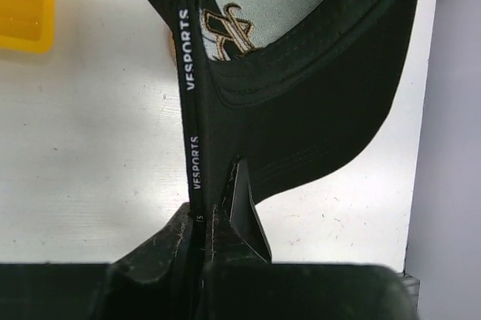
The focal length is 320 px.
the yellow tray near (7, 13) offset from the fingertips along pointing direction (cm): 32.0
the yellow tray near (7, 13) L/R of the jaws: left
